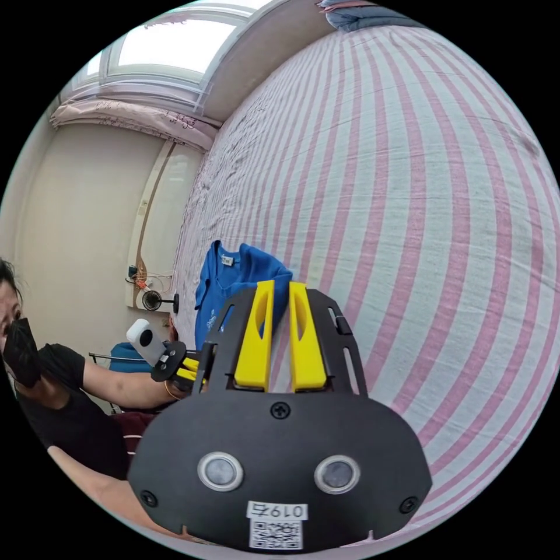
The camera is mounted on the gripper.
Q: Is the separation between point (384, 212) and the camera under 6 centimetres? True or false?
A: False.
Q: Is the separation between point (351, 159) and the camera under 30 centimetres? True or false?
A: True.
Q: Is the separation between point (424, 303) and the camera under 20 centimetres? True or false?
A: True.
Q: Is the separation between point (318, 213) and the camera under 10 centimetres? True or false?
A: False.
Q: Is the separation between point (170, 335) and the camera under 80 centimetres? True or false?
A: False.
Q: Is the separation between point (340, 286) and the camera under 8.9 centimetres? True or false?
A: False.
